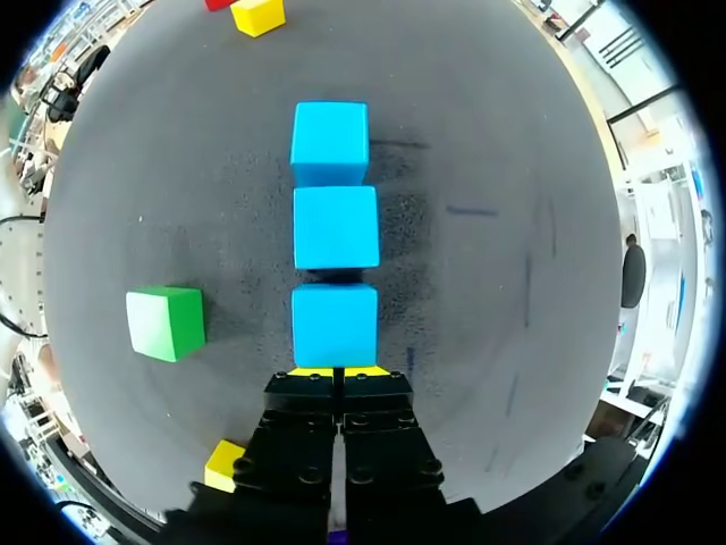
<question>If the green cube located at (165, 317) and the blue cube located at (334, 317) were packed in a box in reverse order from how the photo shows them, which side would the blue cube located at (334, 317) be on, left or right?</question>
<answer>left</answer>
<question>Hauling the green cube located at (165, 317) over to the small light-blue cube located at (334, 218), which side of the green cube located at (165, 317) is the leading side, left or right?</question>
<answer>right</answer>
